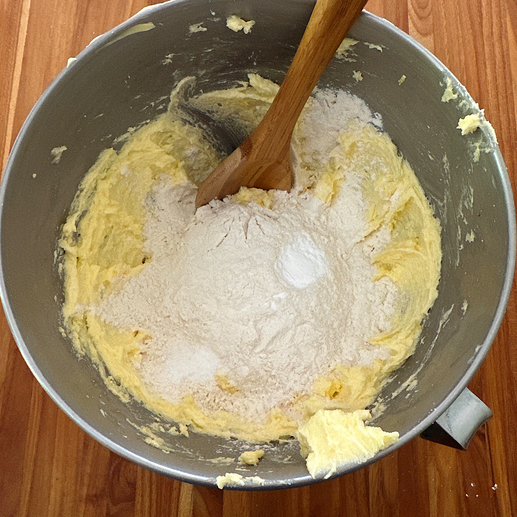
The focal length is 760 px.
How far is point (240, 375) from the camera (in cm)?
35.2
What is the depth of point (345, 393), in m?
0.345
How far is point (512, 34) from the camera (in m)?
0.394
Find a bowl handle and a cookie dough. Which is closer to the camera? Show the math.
Bowl handle: at (459, 421), depth ≈ 31.3 cm
Cookie dough: at (320, 176), depth ≈ 37.6 cm
Depths: 31.3 < 37.6
Answer: bowl handle
